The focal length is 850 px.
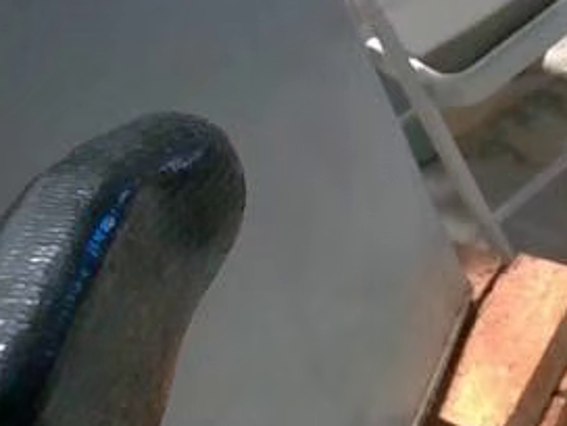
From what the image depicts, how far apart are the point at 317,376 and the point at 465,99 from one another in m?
0.33

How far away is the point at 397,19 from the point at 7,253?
0.85m

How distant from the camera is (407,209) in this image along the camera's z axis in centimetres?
73.2

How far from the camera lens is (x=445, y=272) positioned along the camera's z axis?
78.2 cm

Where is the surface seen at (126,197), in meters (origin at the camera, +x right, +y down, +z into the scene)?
(-0.013, -0.002, 0.076)

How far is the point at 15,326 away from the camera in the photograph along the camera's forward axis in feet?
0.22

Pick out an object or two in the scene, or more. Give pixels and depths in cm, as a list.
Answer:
- bricks (524,387): 76.3 cm

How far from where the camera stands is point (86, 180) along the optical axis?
79mm

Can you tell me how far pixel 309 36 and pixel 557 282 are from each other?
37.9 centimetres

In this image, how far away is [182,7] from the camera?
1.688 ft

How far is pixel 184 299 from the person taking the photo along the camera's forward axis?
9.6 centimetres

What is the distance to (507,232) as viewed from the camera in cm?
112.0

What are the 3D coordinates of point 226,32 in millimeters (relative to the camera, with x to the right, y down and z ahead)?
(-36, -115, 544)

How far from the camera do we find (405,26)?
874mm
